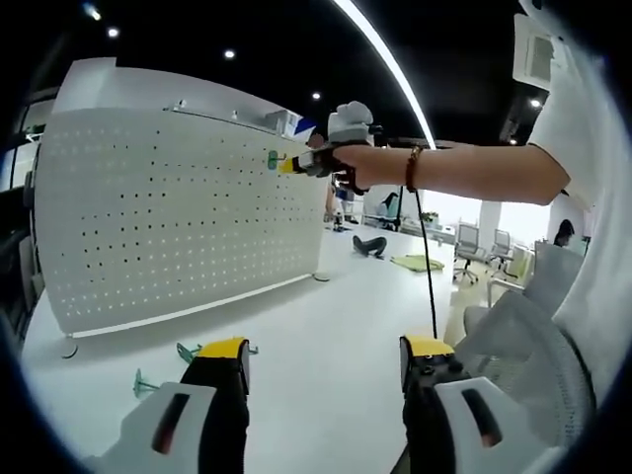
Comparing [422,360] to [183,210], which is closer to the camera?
[422,360]

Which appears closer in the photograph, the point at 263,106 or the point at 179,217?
the point at 179,217

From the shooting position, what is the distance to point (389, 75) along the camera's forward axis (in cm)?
223.8

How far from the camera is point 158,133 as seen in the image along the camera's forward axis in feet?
0.74

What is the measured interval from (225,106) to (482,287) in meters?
4.89

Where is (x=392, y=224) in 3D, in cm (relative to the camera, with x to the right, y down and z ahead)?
(81.5, -19.5, 228.6)

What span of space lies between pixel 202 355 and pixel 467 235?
13.330 ft

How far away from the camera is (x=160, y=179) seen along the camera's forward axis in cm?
25.5

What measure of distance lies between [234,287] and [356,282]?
0.37 m

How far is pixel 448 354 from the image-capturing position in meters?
0.08

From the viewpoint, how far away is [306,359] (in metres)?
0.29

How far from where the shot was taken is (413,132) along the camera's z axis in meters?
4.21

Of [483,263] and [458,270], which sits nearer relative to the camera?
[458,270]

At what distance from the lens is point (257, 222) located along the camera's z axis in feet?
1.45

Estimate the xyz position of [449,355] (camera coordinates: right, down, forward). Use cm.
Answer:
(6.2, 5.5, 7.5)

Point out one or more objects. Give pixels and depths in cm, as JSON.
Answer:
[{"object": "table", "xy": [326, 296], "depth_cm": 52.0}]

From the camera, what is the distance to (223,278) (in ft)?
1.32

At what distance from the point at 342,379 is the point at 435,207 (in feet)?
17.99
